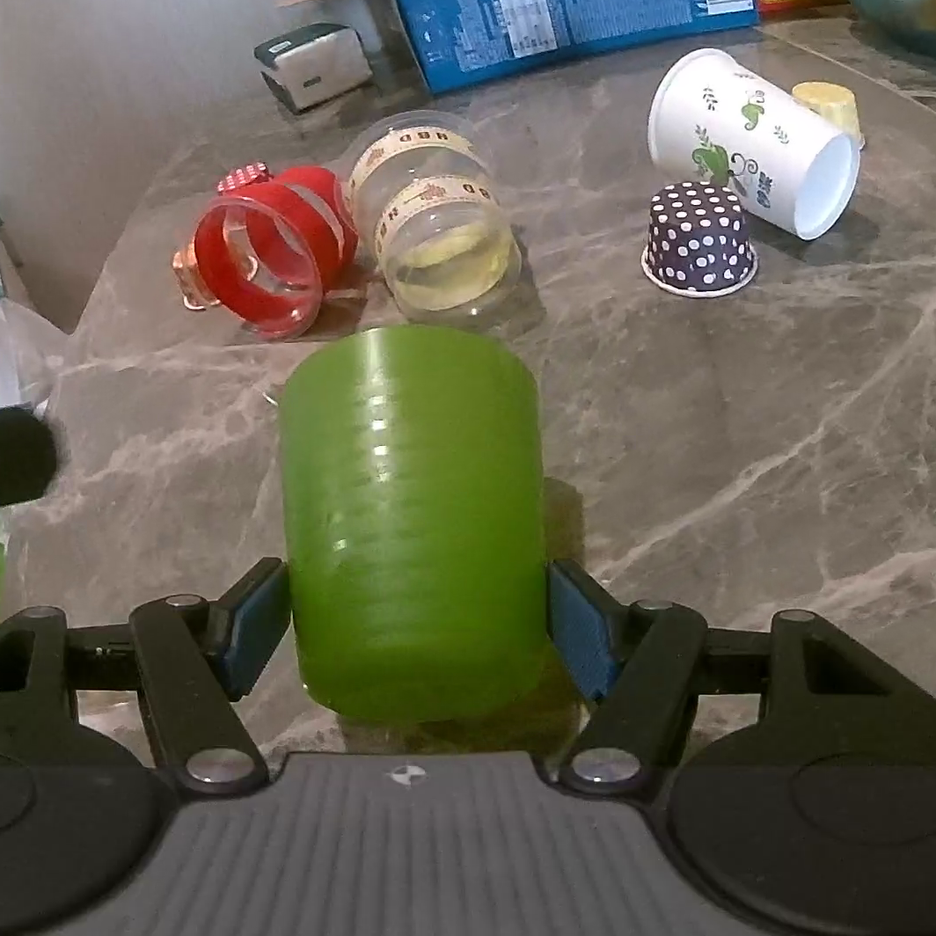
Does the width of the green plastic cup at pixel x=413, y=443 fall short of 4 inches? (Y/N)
Y

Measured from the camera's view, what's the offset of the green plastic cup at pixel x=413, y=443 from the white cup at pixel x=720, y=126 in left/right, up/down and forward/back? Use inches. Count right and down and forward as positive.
[-4.9, +4.8, -4.1]

